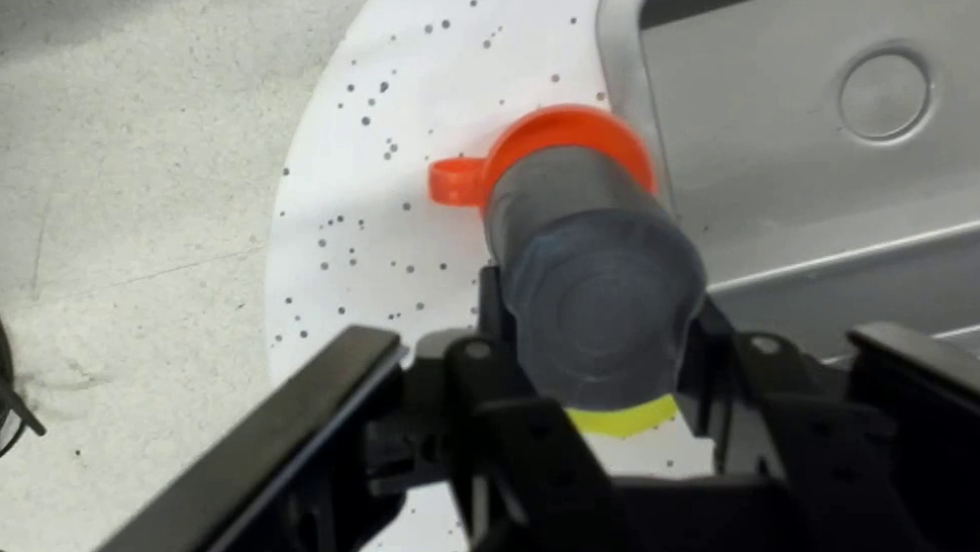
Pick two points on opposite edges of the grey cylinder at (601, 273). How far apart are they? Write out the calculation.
Actual size ≈ 4.0 cm
Edge pixels: (504, 300), (695, 249)
Apparent size = sqrt((695 - 504)^2 + (300 - 249)^2) = 198 px
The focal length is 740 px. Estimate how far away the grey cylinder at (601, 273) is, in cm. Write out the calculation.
Depth = focal length * actual size / apparent size = 740 * 4.0 / 198 = 14.9 cm
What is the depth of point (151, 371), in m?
0.950
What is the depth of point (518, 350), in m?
0.151
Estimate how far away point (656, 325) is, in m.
0.151
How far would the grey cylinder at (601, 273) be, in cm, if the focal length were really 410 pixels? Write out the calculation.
Depth = focal length * actual size / apparent size = 410 * 4.0 / 198 = 8.3 cm
